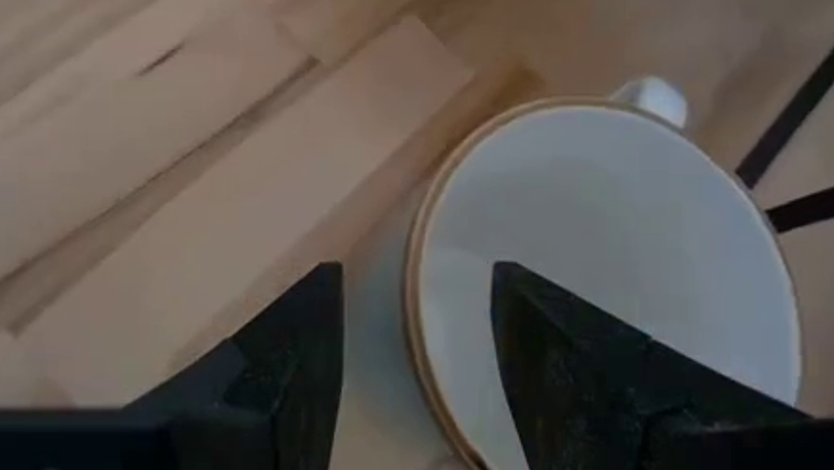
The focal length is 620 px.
Is the gripper's left side, from the camera's view, the side facing the white mug located at (579, 192)?
no
Which way should the white mug located at (579, 192) slide to get closer to the centre of the photo, left or right?
left
